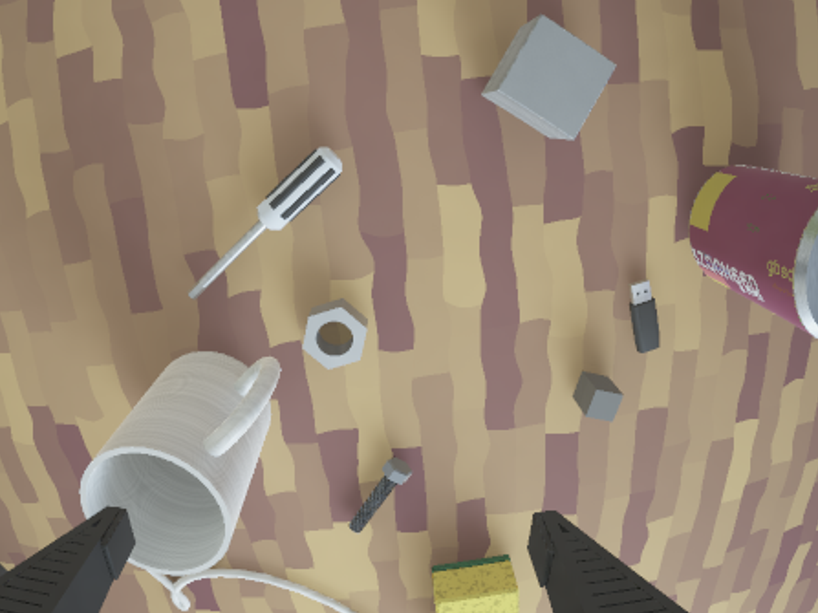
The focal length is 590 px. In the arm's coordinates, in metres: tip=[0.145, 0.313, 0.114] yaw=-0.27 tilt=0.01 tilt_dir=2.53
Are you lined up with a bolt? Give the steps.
Bolt: pixel (381, 491)
Spot straight below the gripper: (355, 296)
Offset right in the picture ≈ 0.014 m
Offset up in the picture ≈ -0.122 m
Picture right, in the arm's axes = (cos(yaw), sin(yaw)) = (cos(-0.27), sin(-0.27)) = (0.964, -0.267)
Picture up, in the arm's axes = (-sin(yaw), cos(yaw)) = (0.267, 0.964)
Move = offset right * picture right + offset up * picture up = 0.014 * (0.964, -0.267) + (-0.122) * (0.267, 0.964) = (-0.019, -0.121) m
Target = tip + move = (0.145, 0.313) + (-0.019, -0.121) = (0.126, 0.192) m
Distance to move = sqrt((-0.019)^2 + (-0.121)^2) = 0.122 m
Lined up (within 0.02 m)? 0.122 >= 0.02, so no
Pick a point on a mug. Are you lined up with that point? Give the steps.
Mug: pixel (182, 436)
Spot straight below the gripper: (355, 296)
Offset right in the picture ≈ -0.075 m
Offset up in the picture ≈ -0.036 m
Picture right, in the arm's axes = (cos(yaw), sin(yaw)) = (cos(-0.27), sin(-0.27)) = (0.964, -0.267)
Picture up, in the arm's axes = (-sin(yaw), cos(yaw)) = (0.267, 0.964)
Move = offset right * picture right + offset up * picture up = -0.075 * (0.964, -0.267) + (-0.036) * (0.267, 0.964) = (-0.082, -0.015) m
Target = tip + move = (0.145, 0.313) + (-0.082, -0.015) = (0.063, 0.298) m
Distance to move = sqrt((-0.082)^2 + (-0.015)^2) = 0.083 m
Lined up (within 0.02 m)? 0.083 >= 0.02, so no
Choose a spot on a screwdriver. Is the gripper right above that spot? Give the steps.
Screwdriver: pixel (280, 207)
Spot straight below the gripper: (355, 296)
Offset right in the picture ≈ -0.037 m
Offset up in the picture ≈ 0.053 m
Picture right, in the arm's axes = (cos(yaw), sin(yaw)) = (cos(-0.27), sin(-0.27)) = (0.964, -0.267)
Picture up, in the arm's axes = (-sin(yaw), cos(yaw)) = (0.267, 0.964)
Move = offset right * picture right + offset up * picture up = -0.037 * (0.964, -0.267) + 0.053 * (0.267, 0.964) = (-0.022, 0.061) m
Target = tip + move = (0.145, 0.313) + (-0.022, 0.061) = (0.123, 0.374) m
Distance to move = sqrt((-0.022)^2 + 0.061^2) = 0.065 m
Lined up (within 0.02 m)? 0.065 >= 0.02, so no
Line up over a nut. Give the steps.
Nut: pixel (335, 350)
Spot straight below the gripper: (355, 296)
Offset right in the picture ≈ -0.012 m
Offset up in the picture ≈ -0.028 m
Picture right, in the arm's axes = (cos(yaw), sin(yaw)) = (cos(-0.27), sin(-0.27)) = (0.964, -0.267)
Picture up, in the arm's axes = (-sin(yaw), cos(yaw)) = (0.267, 0.964)
Move = offset right * picture right + offset up * picture up = -0.012 * (0.964, -0.267) + (-0.028) * (0.267, 0.964) = (-0.019, -0.024) m
Target = tip + move = (0.145, 0.313) + (-0.019, -0.024) = (0.126, 0.289) m
Distance to move = sqrt((-0.019)^2 + (-0.024)^2) = 0.031 m
Lined up before the move (within 0.02 m)? 0.031 >= 0.02, so no
